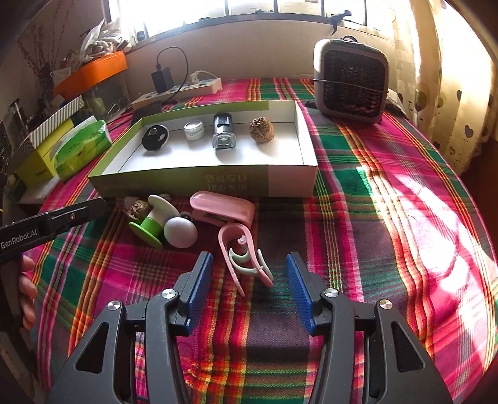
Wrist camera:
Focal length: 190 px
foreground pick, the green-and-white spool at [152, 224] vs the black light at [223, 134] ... the green-and-white spool
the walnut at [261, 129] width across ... 2.8 cm
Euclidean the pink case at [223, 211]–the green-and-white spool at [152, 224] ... 5.4 cm
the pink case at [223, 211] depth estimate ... 13.3 cm
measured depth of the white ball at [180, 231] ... 12.8 cm
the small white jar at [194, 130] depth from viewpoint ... 23.1 cm
